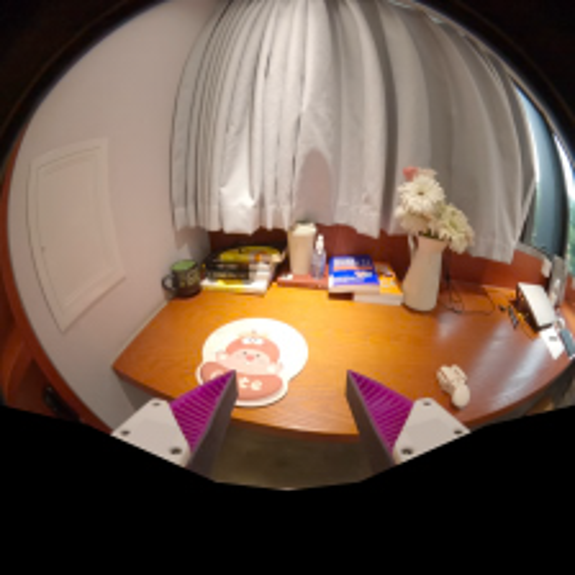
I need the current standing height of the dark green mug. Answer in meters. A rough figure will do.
0.10 m

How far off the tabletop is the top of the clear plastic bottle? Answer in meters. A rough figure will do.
0.14 m

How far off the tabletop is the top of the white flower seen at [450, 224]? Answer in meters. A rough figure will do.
0.31 m

